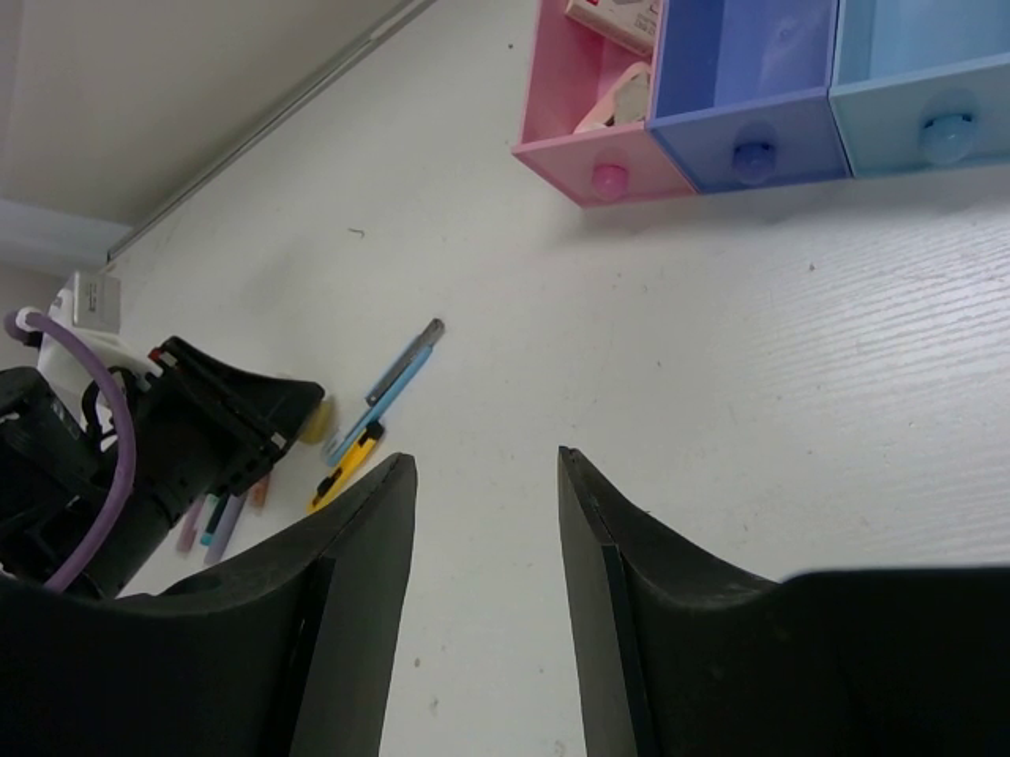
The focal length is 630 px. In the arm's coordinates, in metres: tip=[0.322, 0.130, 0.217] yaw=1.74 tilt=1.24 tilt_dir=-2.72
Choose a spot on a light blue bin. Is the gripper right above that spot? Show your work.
Light blue bin: pixel (920, 82)
Where the gripper would land: (736, 510)
Offset right in the picture ≈ 0.103 m
Offset up in the picture ≈ 0.141 m
Picture right, in the arm's axes = (cos(yaw), sin(yaw)) = (cos(1.74), sin(1.74)) = (-0.168, 0.986)
Picture up, in the arm's axes = (-sin(yaw), cos(yaw)) = (-0.986, -0.168)
Move = offset right × picture right + offset up × picture up = 0.103 × (-0.168, 0.986) + 0.141 × (-0.986, -0.168) = (-0.156, 0.078) m
Goal = tip + move = (0.322, 0.130) + (-0.156, 0.078) = (0.166, 0.208) m
Length of the move = √((-0.156)² + 0.078²) = 0.174 m
Lined up (within 0.02 m)? 0.174 ≥ 0.02, so no
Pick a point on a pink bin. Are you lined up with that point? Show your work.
Pink bin: pixel (608, 166)
Where the gripper would land: (736, 510)
Offset right in the picture ≈ -0.030 m
Offset up in the picture ≈ 0.174 m
Picture right, in the arm's axes = (cos(yaw), sin(yaw)) = (cos(1.74), sin(1.74)) = (-0.168, 0.986)
Picture up, in the arm's axes = (-sin(yaw), cos(yaw)) = (-0.986, -0.168)
Move = offset right × picture right + offset up × picture up = -0.030 × (-0.168, 0.986) + 0.174 × (-0.986, -0.168) = (-0.167, -0.059) m
Goal = tip + move = (0.322, 0.130) + (-0.167, -0.059) = (0.155, 0.071) m
Length of the move = √((-0.167)² + (-0.059)²) = 0.177 m
Lined up (within 0.02 m)? 0.177 ≥ 0.02, so no
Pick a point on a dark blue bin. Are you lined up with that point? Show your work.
Dark blue bin: pixel (742, 111)
Where the gripper would land: (736, 510)
Offset right in the picture ≈ 0.044 m
Offset up in the picture ≈ 0.155 m
Picture right, in the arm's axes = (cos(yaw), sin(yaw)) = (cos(1.74), sin(1.74)) = (-0.168, 0.986)
Picture up, in the arm's axes = (-sin(yaw), cos(yaw)) = (-0.986, -0.168)
Move = offset right × picture right + offset up × picture up = 0.044 × (-0.168, 0.986) + 0.155 × (-0.986, -0.168) = (-0.160, 0.017) m
Goal = tip + move = (0.322, 0.130) + (-0.160, 0.017) = (0.162, 0.147) m
Length of the move = √((-0.160)² + 0.017²) = 0.161 m
Lined up (within 0.02 m)? 0.161 ≥ 0.02, so no
